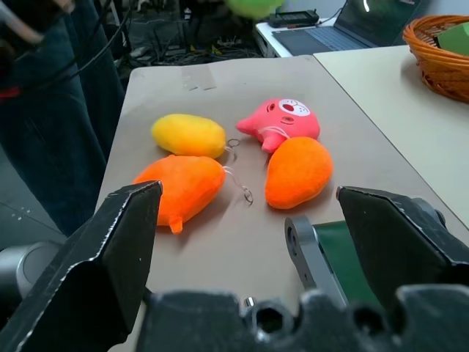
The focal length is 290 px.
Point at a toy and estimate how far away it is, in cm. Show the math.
Position in the image: (279, 120)
Edges: (246, 134), (313, 113)
Apparent size = sqrt((313 - 246)^2 + (134 - 113)^2) = 70 px
Physical size: about 9.2 cm
Distance from the camera = focal length * physical size / apparent size = 290 * 9.2 / 70 = 38.1 cm
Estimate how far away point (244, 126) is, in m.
0.384
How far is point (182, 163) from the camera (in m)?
0.306
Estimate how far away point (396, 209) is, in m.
0.071
